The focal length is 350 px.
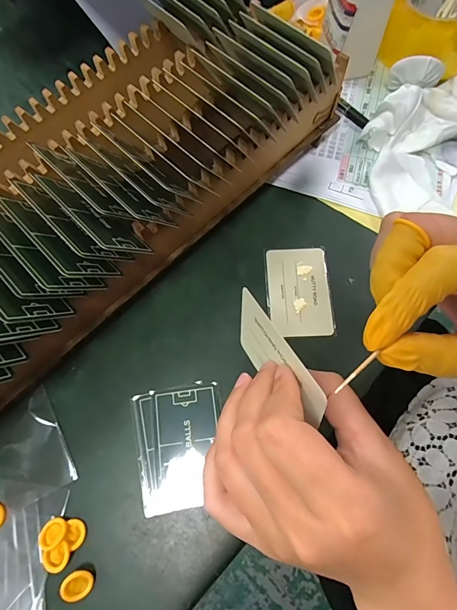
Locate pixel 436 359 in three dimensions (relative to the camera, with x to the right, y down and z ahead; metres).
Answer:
(0.094, 0.024, 0.157)

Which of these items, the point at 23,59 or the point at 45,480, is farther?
the point at 23,59

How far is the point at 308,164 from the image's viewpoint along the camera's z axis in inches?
14.34

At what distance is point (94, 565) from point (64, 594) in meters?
0.02

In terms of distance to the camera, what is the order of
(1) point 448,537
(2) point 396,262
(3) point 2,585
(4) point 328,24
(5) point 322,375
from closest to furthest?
(2) point 396,262 → (5) point 322,375 → (3) point 2,585 → (1) point 448,537 → (4) point 328,24

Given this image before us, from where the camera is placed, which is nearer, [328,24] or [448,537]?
[448,537]

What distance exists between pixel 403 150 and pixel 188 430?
34.6 cm

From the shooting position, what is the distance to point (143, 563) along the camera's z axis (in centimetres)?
25.4

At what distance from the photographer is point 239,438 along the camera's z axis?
0.16 meters

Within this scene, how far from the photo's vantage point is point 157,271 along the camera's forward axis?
30.9 cm

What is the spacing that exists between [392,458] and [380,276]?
0.09 meters

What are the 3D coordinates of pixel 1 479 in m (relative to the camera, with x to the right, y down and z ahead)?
(-0.179, 0.137, 0.276)

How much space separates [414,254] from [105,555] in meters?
0.29

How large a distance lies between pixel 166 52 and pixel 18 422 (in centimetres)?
36.8

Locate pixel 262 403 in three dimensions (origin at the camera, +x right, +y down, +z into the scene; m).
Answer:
(0.016, 0.046, 0.165)

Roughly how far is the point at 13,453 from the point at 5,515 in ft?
0.14

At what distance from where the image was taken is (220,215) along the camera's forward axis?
0.33 m

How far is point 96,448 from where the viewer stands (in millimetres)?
283

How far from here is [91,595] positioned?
0.25 m

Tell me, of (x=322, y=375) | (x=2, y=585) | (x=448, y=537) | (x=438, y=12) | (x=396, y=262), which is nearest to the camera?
(x=396, y=262)

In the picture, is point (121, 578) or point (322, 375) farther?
point (121, 578)

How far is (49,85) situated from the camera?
0.41m

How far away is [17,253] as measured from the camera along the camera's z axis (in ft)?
0.91
